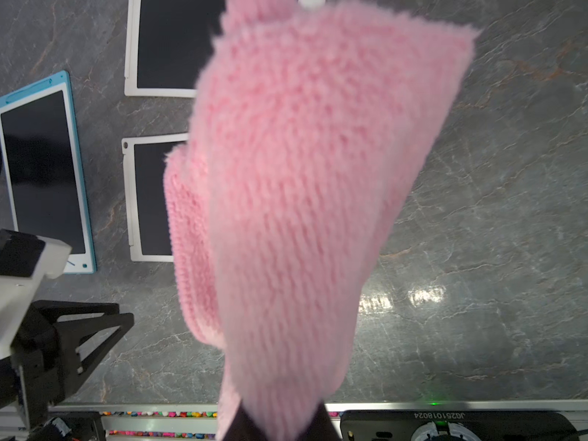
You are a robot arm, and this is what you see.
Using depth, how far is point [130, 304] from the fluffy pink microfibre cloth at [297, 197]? It's about 39.3 centimeters.
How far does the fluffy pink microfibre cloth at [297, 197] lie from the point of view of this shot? 5.4 centimeters, roughly.
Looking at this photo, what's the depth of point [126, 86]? 30.7 centimeters.
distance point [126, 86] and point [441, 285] It's about 42.7 centimeters.
